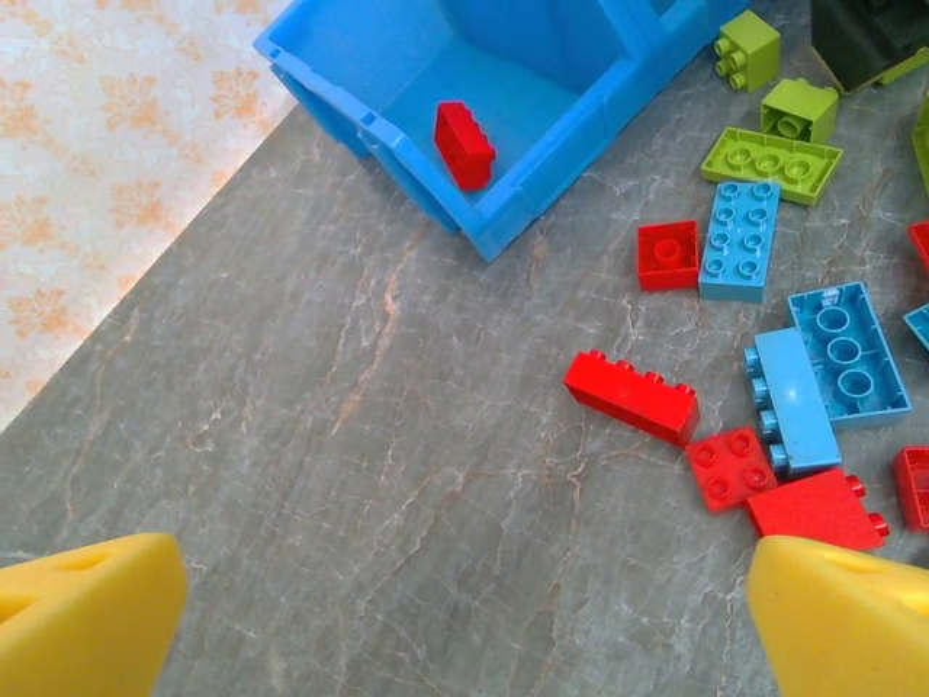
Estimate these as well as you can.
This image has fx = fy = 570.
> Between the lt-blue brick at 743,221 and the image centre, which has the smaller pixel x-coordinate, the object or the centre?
the centre
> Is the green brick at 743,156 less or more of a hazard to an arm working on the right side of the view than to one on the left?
more
